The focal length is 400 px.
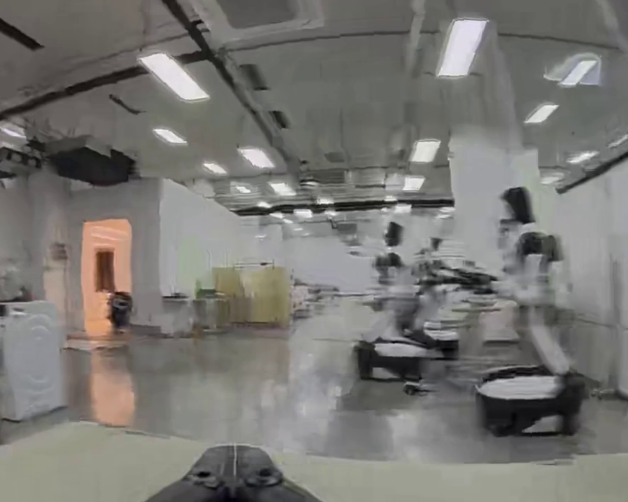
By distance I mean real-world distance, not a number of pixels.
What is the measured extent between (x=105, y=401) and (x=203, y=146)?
261.75 inches

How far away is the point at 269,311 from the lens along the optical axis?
7.917m

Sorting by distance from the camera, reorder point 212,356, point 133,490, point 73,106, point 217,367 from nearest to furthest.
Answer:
1. point 133,490
2. point 217,367
3. point 212,356
4. point 73,106

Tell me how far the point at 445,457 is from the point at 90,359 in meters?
4.738

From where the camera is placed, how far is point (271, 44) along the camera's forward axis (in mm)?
6317

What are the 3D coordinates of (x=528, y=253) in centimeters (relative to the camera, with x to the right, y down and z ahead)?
(131.4, -0.4, 225.5)

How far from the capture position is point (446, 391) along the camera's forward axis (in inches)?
131.95

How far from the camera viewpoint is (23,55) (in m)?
5.266

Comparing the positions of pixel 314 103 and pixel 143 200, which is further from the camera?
pixel 314 103

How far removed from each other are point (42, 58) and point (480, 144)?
7.473 metres

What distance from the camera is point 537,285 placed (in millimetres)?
2234

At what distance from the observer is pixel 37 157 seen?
249.06 inches

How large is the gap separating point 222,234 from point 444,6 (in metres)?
6.128

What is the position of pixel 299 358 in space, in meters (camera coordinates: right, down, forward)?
(-0.171, 1.462, 5.351)

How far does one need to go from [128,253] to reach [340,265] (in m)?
4.221

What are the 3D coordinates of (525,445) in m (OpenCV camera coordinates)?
(1.305, 1.100, 2.015)

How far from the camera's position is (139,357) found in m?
5.126

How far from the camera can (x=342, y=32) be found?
237.85 inches

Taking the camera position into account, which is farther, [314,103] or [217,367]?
[314,103]

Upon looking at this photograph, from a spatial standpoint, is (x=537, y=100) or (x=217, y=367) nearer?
(x=217, y=367)

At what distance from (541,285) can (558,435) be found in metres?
0.934

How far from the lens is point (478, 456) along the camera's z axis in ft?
6.489

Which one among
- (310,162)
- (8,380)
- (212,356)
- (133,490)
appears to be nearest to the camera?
(133,490)
